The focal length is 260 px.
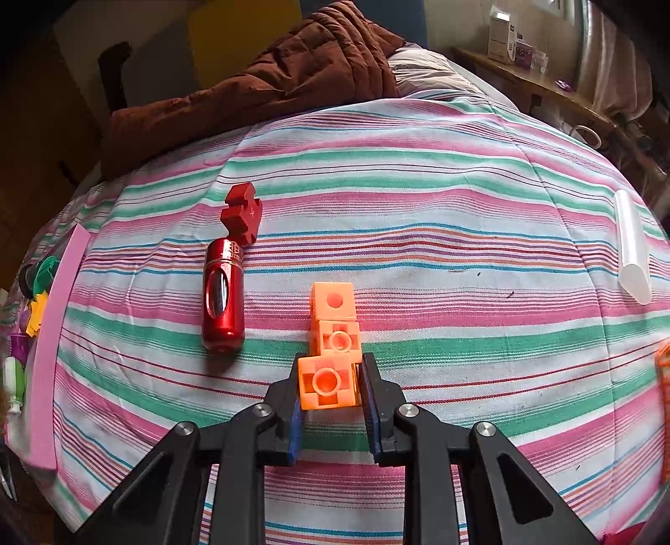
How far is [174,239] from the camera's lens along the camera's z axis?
0.189 metres

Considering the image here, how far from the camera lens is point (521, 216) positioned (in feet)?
0.529

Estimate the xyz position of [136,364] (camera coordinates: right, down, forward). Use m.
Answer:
(-0.139, 0.051, 0.138)

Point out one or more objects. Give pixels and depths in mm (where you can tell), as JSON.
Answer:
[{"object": "red cylinder", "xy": [223, 294], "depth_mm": 134}, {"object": "clear tube", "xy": [633, 247]}, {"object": "wooden side table", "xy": [540, 84]}, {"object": "red notched block", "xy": [242, 213], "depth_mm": 155}, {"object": "bedspread", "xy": [419, 210], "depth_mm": 172}]

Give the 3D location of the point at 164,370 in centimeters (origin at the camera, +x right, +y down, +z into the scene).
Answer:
(-10.9, 5.0, 13.5)

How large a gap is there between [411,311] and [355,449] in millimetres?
79

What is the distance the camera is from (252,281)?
161 millimetres

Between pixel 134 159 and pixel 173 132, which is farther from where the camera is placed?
pixel 134 159

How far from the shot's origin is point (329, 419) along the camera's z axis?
0.115 meters

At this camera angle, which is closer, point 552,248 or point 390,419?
point 390,419

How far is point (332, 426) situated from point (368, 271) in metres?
0.090

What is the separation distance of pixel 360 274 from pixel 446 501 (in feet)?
0.420

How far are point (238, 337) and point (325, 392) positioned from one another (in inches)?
2.32

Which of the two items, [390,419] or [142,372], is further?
[142,372]

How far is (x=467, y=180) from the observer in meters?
0.183

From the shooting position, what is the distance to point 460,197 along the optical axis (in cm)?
17.4

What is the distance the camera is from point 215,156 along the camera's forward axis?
9.87 inches

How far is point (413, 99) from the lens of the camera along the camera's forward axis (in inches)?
10.00
